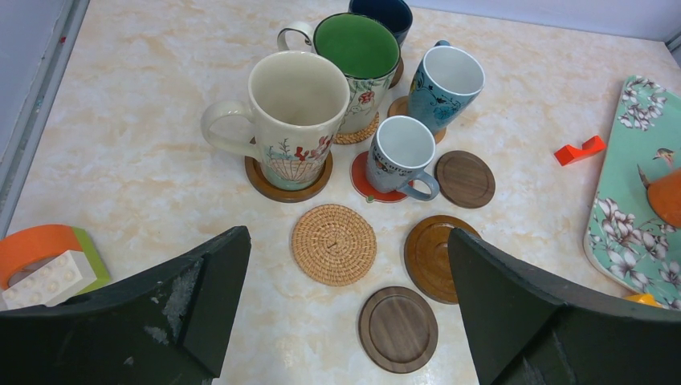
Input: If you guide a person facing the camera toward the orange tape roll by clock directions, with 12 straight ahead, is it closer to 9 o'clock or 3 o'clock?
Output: 3 o'clock
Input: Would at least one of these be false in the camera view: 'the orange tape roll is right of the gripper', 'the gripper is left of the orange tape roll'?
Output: yes
